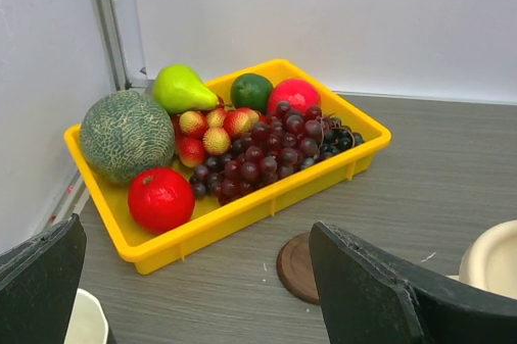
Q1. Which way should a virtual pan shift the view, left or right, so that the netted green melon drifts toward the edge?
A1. Right

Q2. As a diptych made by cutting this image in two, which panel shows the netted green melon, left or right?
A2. Left

